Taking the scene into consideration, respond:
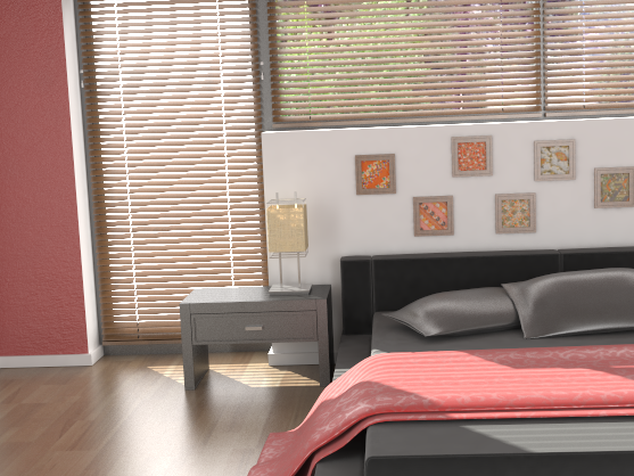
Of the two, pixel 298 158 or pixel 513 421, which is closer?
pixel 513 421

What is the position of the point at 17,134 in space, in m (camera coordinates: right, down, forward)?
(-1.56, -0.54, 5.28)

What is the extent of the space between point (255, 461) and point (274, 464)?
0.75ft

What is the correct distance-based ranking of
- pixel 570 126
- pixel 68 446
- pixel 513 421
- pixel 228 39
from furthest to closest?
pixel 228 39 → pixel 570 126 → pixel 68 446 → pixel 513 421

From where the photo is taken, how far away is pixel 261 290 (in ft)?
16.5

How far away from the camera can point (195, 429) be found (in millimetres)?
4218

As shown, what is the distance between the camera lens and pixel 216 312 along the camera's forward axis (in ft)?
15.7

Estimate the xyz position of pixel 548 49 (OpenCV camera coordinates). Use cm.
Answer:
(121, -98, 528)

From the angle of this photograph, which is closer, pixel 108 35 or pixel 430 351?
pixel 430 351

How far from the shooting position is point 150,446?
403 centimetres

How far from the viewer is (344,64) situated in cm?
529

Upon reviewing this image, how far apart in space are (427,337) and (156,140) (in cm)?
200

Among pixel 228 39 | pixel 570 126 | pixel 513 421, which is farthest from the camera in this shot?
pixel 228 39

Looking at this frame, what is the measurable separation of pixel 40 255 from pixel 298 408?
69.9 inches

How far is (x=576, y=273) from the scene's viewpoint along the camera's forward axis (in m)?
4.45

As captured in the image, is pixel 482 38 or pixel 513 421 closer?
pixel 513 421

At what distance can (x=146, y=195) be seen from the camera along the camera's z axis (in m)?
5.47

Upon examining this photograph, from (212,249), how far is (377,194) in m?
1.00

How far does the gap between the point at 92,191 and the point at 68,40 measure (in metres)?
0.81

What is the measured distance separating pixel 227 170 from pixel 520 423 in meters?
2.69

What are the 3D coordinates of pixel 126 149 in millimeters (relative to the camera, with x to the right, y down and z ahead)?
(-1021, -474, 5447)

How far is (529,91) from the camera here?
5313 millimetres

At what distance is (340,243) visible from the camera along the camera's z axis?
5.14 metres
